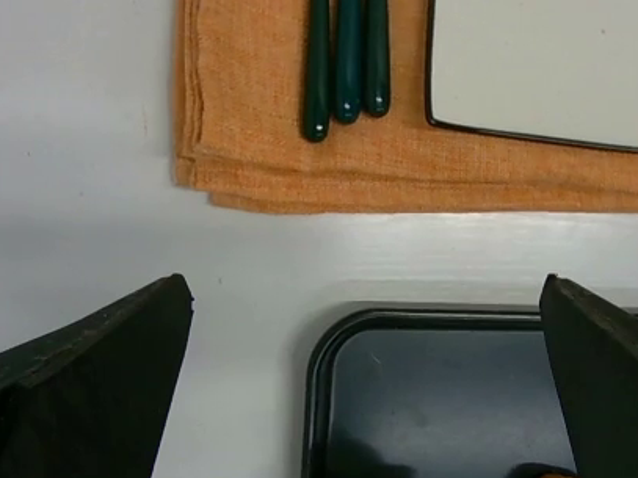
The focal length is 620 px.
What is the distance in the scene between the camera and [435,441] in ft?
1.18

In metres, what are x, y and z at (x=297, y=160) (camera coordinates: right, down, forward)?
(-0.011, -0.041, 0.322)

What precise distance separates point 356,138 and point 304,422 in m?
0.15

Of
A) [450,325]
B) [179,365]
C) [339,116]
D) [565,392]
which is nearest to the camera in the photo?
[565,392]

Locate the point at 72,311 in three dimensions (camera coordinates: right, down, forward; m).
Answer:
(-0.127, 0.037, 0.337)

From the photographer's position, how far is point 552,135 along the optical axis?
1.065 ft

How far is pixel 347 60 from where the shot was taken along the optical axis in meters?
0.32

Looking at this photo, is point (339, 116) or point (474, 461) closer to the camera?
point (339, 116)

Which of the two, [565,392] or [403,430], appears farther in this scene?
[403,430]

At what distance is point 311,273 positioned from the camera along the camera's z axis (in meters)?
0.34

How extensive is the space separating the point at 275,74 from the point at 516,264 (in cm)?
17.5

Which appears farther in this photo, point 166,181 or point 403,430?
point 403,430

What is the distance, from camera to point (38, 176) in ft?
1.08

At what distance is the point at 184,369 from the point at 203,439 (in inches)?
1.61

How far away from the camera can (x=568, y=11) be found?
32.5 cm

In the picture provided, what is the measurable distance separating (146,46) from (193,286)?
12.8 cm

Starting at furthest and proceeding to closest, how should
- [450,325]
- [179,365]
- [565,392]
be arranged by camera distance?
1. [450,325]
2. [179,365]
3. [565,392]

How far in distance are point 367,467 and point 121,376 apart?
0.27 m

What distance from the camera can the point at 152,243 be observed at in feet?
1.10

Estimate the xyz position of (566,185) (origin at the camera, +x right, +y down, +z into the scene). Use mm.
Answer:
(141, -30, 335)

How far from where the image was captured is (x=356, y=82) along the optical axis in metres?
0.32

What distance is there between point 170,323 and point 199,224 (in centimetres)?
19.8

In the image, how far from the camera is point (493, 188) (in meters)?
0.34
